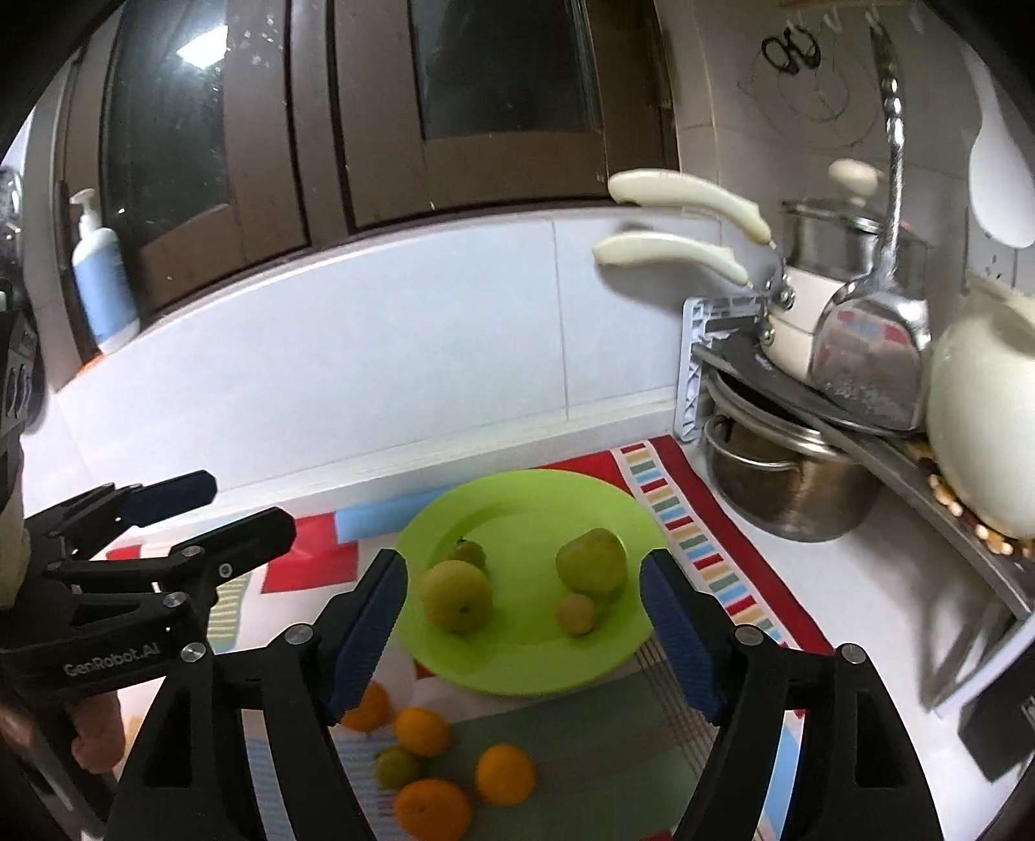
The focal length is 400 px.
quick check: the green apple @ (590, 565) or the plate @ (522, 515) closer to cam?
The green apple.
Is the green apple @ (590, 565)'s width under 3.5 centimeters?
No.
Can you tell how far the orange @ (504, 775) is from the camera?
15.6 centimeters.
